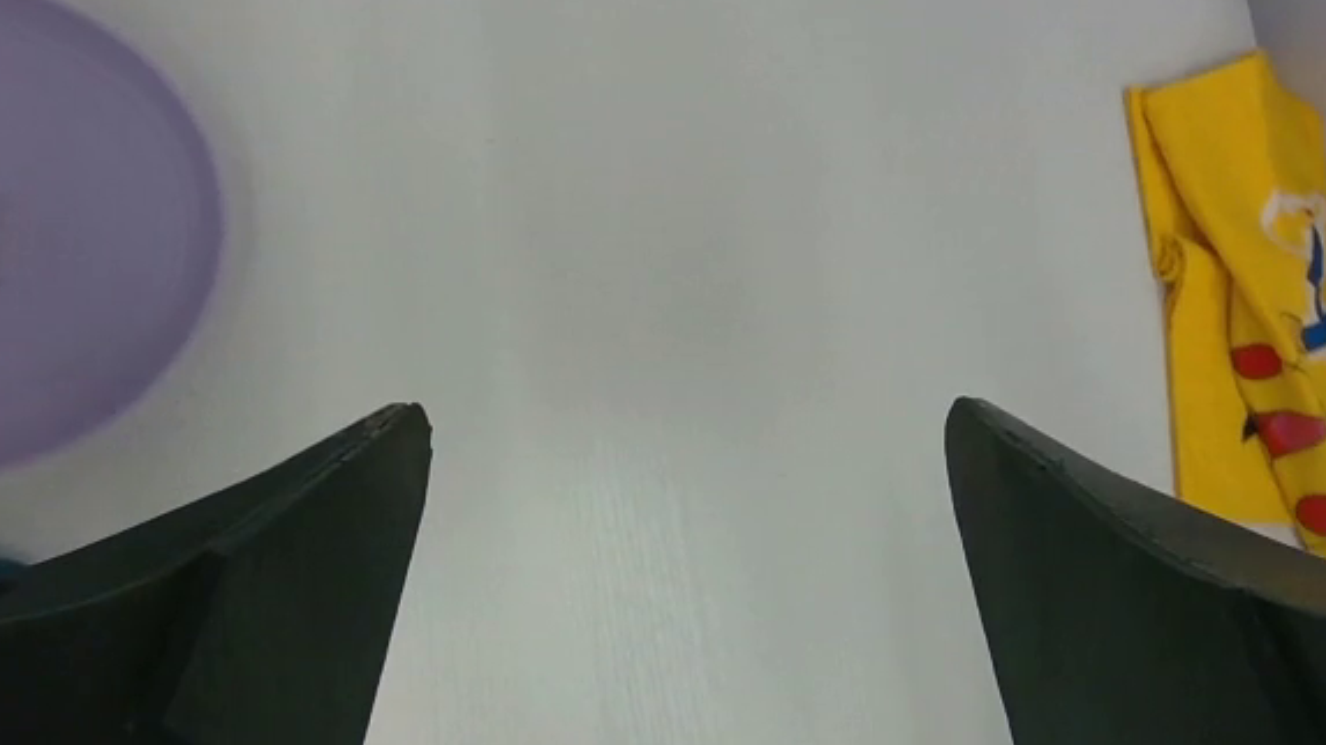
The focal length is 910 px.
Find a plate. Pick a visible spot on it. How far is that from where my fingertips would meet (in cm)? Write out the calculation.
Where the fingertips would meet: at (684, 423), depth ≈ 14.9 cm
Plate: at (72, 183), depth ≈ 38.0 cm
Forward = object depth - fingertip depth = 38.0 - 14.9 = 23.1 cm
Right of the fingertips ≈ -25.8 cm
Down from the fingertips ≈ -7.1 cm
Distance = sqrt(forward^2 + right^2 + down^2) = sqrt(23.1^2 + (-25.8)^2 + (-7.1)^2) = 35.4 cm
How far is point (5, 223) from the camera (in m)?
0.367
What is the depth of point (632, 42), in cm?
51.1
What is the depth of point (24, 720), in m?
0.060
